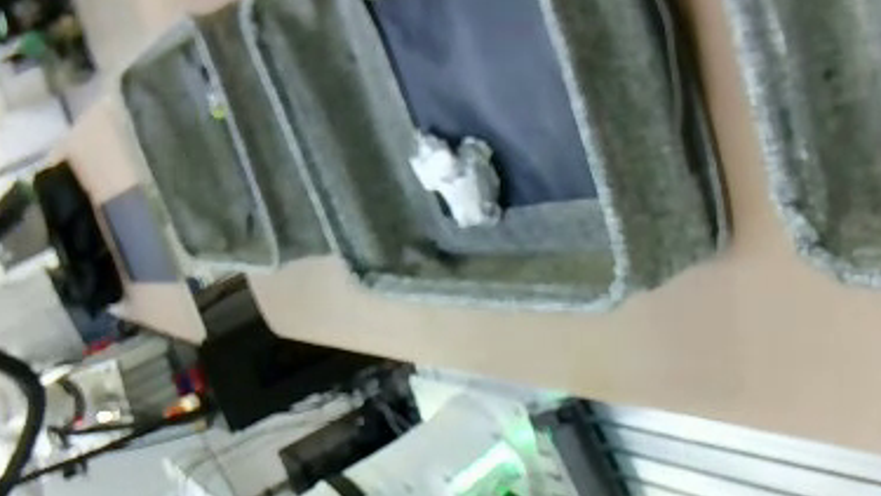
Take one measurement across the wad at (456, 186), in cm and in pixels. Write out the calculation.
True size ≈ 5.1 cm
Edge pixels: (456, 146), (456, 224)
Size in pixels = 224 - 146 = 78 px
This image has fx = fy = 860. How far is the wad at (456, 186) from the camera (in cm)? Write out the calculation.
Depth = focal length × true size / size in pixels = 860 × 5.1 / 78 = 56.2 cm
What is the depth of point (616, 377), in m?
0.516
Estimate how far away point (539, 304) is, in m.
0.418
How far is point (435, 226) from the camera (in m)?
0.600
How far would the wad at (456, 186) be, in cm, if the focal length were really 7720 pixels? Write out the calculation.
Depth = focal length × true size / size in pixels = 7720 × 5.1 / 78 = 504.8 cm
